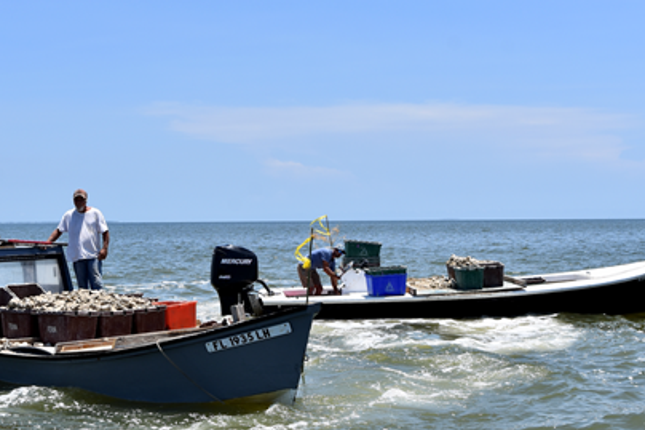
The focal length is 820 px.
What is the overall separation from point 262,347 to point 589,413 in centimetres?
378

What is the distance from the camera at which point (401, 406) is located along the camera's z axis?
9.66m

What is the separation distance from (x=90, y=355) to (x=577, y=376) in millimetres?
6667

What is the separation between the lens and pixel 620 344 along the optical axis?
14.7 metres

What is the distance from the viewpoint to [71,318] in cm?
1003

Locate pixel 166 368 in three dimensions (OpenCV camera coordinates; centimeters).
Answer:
(-176, 174, 910)

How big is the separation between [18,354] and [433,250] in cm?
5740

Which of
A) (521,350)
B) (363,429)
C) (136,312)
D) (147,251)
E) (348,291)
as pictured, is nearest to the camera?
(363,429)

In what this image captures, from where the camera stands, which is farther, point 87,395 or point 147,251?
point 147,251

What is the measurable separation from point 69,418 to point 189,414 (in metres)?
1.36

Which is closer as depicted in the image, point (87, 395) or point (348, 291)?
point (87, 395)

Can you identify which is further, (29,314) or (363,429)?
(29,314)

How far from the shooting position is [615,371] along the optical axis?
39.7 feet

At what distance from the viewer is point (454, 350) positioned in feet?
45.1

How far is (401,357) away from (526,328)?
161 inches

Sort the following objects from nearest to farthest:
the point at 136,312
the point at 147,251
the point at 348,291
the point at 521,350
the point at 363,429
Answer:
the point at 363,429
the point at 136,312
the point at 521,350
the point at 348,291
the point at 147,251

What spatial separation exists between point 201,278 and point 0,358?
23242 millimetres

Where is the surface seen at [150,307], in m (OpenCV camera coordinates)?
(-2.21, 1.19, 10.36)

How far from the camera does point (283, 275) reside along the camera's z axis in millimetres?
33521

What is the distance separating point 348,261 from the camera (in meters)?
18.9

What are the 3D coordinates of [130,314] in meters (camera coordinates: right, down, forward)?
(-2.43, 1.25, 10.14)

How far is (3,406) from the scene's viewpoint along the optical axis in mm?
9511

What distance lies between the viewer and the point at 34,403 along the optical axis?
9.55m
